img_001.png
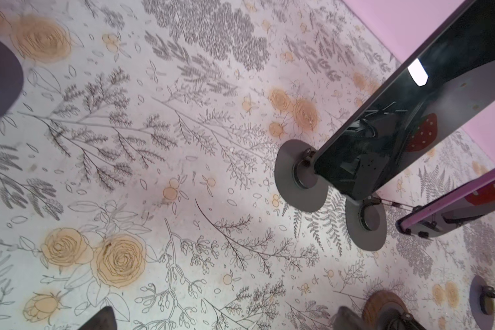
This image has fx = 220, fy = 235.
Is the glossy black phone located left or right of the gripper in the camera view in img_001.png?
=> right
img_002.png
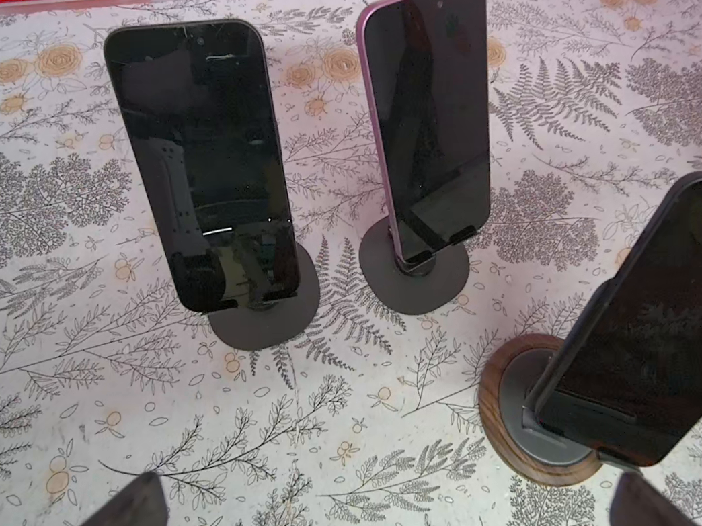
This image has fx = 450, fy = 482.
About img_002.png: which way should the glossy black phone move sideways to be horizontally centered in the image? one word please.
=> right
